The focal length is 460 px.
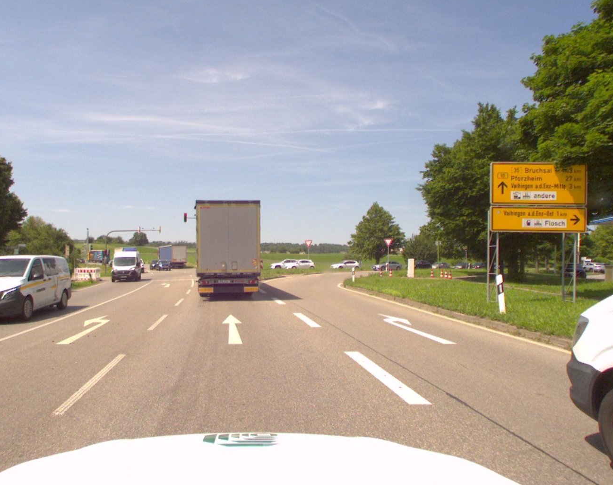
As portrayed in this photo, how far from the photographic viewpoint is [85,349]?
7.52m

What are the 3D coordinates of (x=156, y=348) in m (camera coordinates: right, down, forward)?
(-2.67, 1.86, 7.74)

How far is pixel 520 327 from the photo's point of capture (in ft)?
34.1

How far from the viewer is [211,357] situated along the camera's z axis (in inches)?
283

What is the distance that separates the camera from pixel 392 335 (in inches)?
389

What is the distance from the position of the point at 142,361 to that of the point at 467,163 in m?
30.9

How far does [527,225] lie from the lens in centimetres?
1477

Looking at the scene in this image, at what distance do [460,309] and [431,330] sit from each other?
2.75 m

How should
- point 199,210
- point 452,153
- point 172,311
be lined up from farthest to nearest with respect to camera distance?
point 452,153 > point 199,210 > point 172,311

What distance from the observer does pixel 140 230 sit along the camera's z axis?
57878mm

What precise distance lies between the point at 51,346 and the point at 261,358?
4.02 m

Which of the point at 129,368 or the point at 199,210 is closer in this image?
the point at 129,368

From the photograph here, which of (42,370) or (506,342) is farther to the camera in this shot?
(506,342)

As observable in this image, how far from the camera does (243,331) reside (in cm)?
1009

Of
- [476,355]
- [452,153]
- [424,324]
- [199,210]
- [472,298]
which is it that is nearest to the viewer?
[476,355]

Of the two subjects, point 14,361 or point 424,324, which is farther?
point 424,324

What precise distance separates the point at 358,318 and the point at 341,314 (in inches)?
34.2

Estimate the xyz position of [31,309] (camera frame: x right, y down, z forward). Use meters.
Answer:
(-7.68, 1.84, 11.71)

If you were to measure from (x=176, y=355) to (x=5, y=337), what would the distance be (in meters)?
4.41

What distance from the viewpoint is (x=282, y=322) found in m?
11.7

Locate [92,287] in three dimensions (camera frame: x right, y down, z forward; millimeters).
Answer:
(-14359, 2953, 28730)

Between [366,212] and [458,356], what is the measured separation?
72.9m

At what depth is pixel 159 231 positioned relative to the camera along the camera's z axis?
192ft
